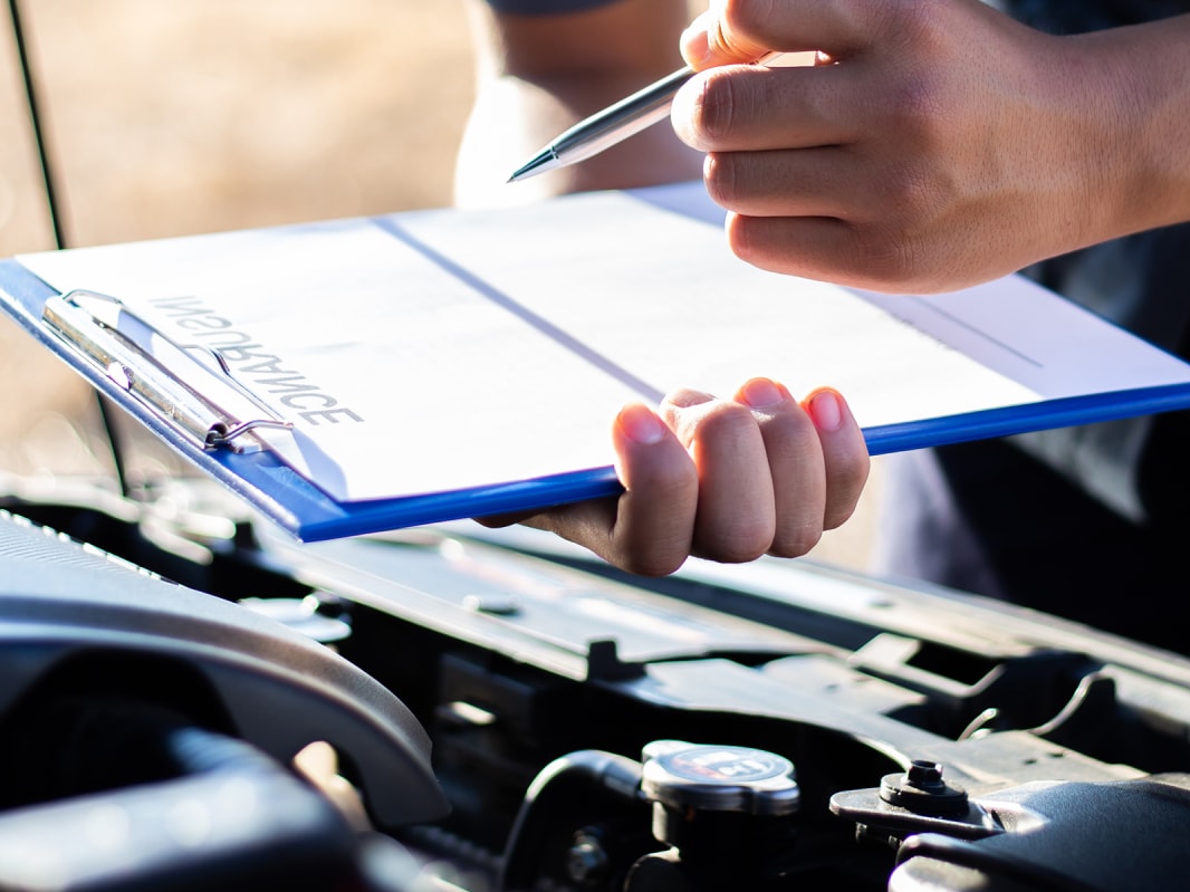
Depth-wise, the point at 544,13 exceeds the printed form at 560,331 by 224 mm.
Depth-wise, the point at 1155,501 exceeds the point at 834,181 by 248 mm.
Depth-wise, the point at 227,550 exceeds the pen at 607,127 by 127 mm.
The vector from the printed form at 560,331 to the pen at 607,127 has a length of 55 mm.
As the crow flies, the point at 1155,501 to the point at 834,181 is 294 mm.
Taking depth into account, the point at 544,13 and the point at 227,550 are 224 mm apart.
